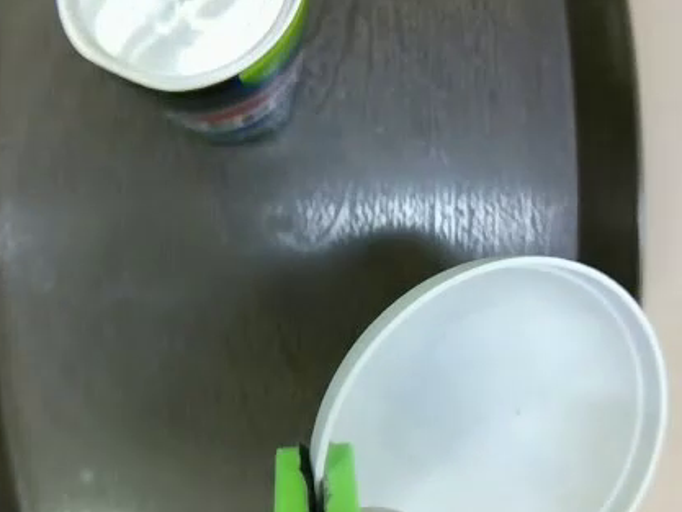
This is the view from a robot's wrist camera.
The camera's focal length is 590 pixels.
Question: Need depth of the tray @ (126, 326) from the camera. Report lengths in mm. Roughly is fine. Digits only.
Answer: 225

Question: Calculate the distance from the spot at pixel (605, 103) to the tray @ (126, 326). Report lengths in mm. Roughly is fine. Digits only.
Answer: 214

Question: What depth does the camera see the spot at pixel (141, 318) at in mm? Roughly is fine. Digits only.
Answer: 225

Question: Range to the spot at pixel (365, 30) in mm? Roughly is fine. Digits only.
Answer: 218

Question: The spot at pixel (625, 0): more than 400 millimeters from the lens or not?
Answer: No.

